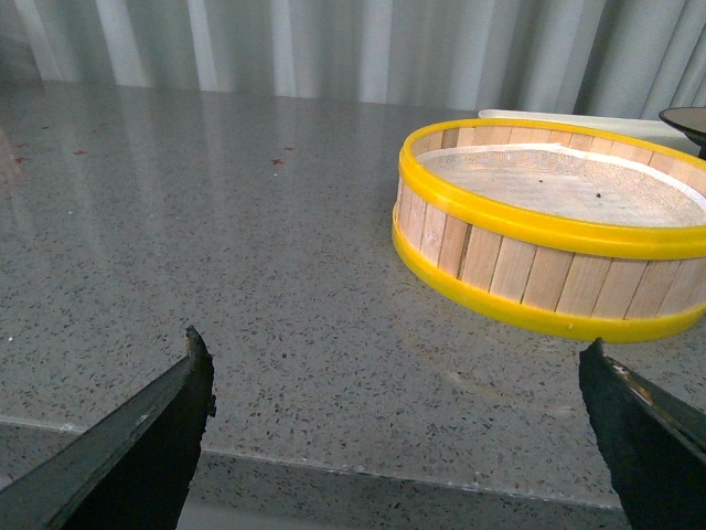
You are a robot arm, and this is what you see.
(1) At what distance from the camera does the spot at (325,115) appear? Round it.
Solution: 66 cm.
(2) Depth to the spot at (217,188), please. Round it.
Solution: About 40 cm.
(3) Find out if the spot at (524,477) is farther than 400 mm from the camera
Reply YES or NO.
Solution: NO
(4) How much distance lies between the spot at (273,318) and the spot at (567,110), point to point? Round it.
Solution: Looks like 70 cm.
